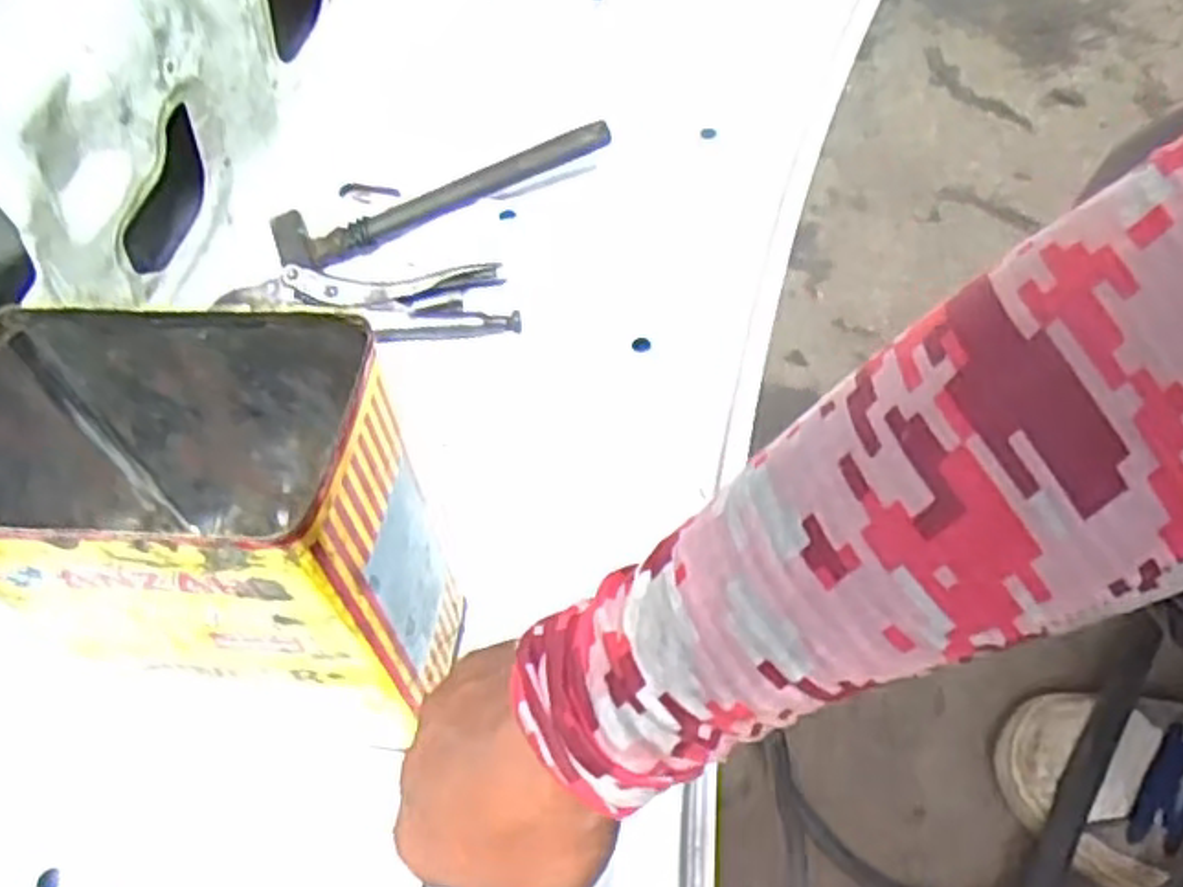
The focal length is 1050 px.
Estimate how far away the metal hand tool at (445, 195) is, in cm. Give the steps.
Edges: (275, 245), (607, 146)
Physical size across the view: about 25.4 cm
Size in pixels = sqrt((607 - 275)^2 + (245 - 146)^2) = 346 px
Distance from the camera = focal length * physical size / size in pixels = 1050 * 25.4 / 346 = 77.1 cm
